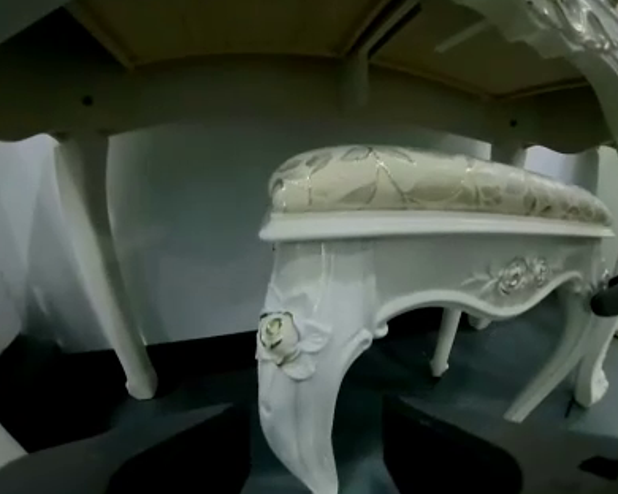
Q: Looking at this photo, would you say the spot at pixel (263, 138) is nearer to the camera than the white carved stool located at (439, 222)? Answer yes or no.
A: no
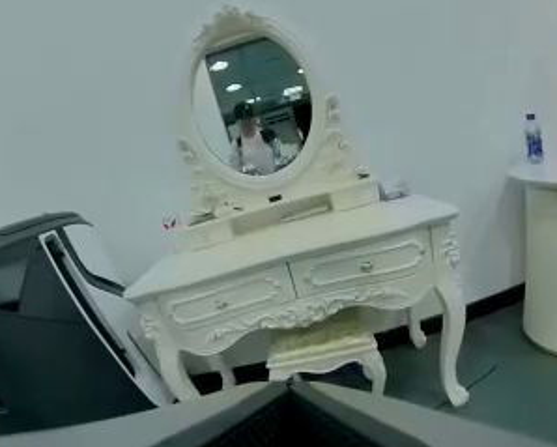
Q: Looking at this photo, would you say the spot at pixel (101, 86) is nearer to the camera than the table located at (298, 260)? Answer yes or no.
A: no
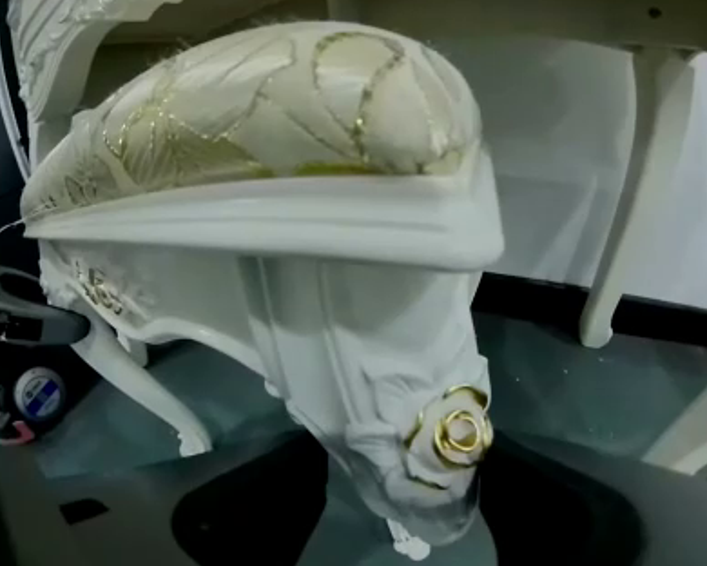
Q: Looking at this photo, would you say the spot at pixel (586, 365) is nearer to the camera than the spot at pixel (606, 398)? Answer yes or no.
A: no
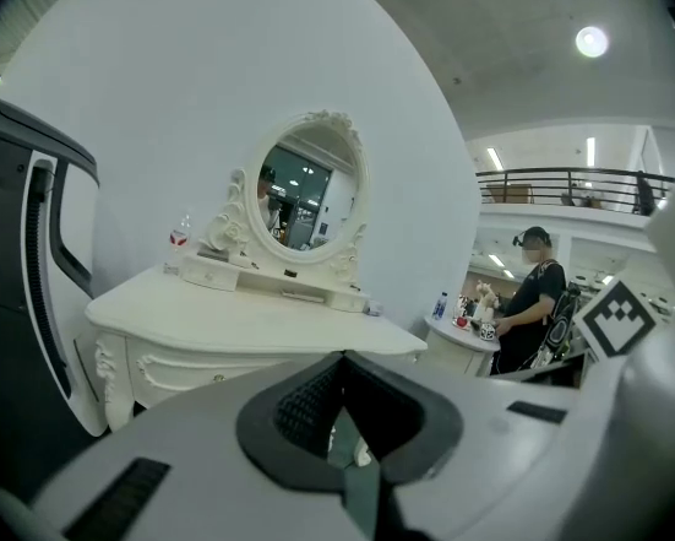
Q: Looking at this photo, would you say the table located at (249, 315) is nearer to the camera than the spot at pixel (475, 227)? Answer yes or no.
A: yes
